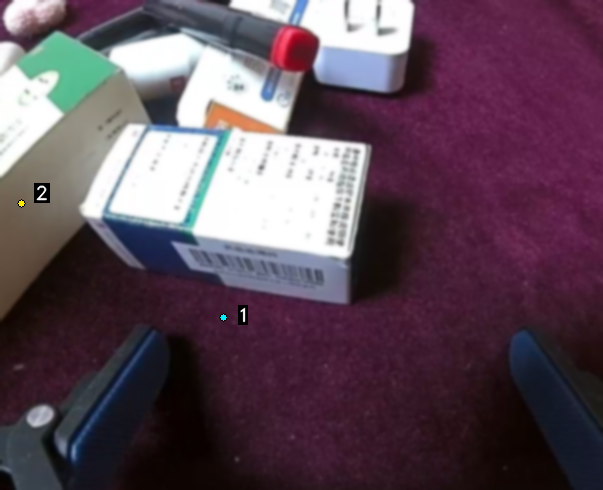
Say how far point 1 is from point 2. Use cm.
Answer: 7.6 cm
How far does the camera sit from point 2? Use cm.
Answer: 10.9 cm
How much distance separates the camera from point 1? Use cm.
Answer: 12.0 cm
